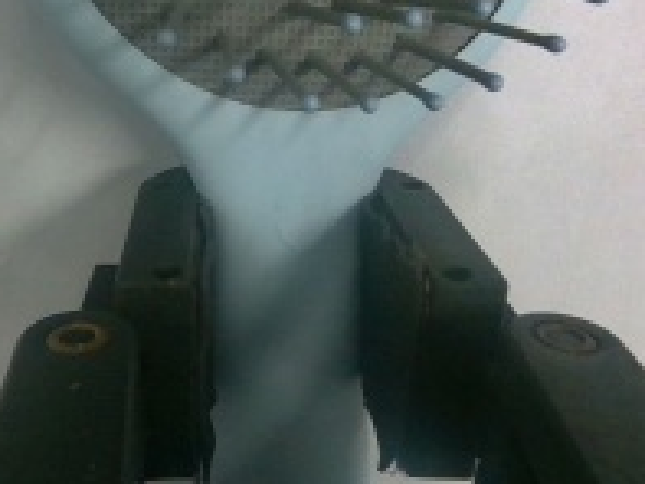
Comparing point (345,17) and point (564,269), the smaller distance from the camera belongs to point (345,17).
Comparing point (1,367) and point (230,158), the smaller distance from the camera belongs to point (230,158).
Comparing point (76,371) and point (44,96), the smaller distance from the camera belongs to point (76,371).
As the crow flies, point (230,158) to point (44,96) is 1.6 inches.
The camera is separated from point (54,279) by 4.1 inches.
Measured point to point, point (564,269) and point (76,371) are 3.3 inches apart.
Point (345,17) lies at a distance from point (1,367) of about 2.9 inches.
